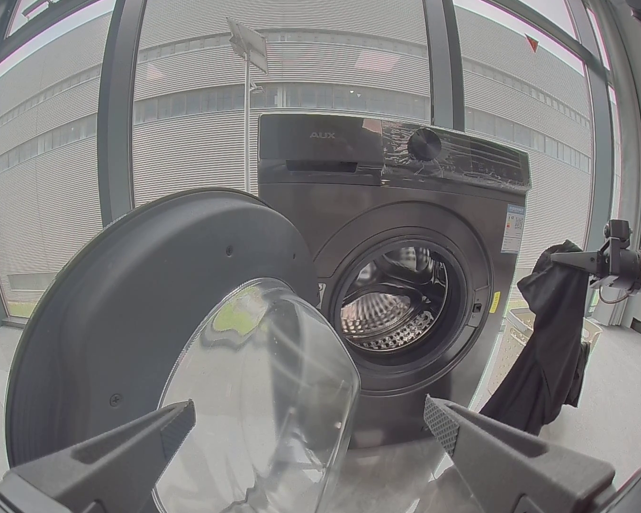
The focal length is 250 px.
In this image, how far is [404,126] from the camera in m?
0.419

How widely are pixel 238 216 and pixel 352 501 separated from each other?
28.03 inches

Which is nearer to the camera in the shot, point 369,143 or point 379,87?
point 369,143

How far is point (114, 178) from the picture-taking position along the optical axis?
2.772ft

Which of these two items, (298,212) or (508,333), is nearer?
(298,212)

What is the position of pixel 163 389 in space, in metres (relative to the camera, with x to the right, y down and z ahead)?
(-0.100, 0.084, 0.125)

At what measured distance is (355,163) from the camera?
16.41 inches

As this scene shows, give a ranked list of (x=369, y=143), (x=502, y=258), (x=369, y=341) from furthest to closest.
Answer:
1. (x=369, y=341)
2. (x=502, y=258)
3. (x=369, y=143)

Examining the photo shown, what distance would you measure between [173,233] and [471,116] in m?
1.366

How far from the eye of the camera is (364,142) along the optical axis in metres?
0.412

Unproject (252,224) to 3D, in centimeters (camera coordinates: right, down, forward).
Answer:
(-6.1, -2.9, 21.4)

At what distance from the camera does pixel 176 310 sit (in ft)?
0.457

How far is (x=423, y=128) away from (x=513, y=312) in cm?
79.0

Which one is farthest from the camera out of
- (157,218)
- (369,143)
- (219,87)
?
(219,87)

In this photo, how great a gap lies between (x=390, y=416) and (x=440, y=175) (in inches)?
23.54

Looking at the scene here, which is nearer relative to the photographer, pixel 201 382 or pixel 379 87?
pixel 201 382

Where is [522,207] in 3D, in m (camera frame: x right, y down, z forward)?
(0.469, -0.122, 0.479)

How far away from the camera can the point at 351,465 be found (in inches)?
21.71

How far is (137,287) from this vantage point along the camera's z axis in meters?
0.111

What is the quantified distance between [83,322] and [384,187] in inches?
17.58

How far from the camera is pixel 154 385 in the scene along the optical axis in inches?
4.66

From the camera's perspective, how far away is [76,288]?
0.087 metres

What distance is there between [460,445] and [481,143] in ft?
1.836
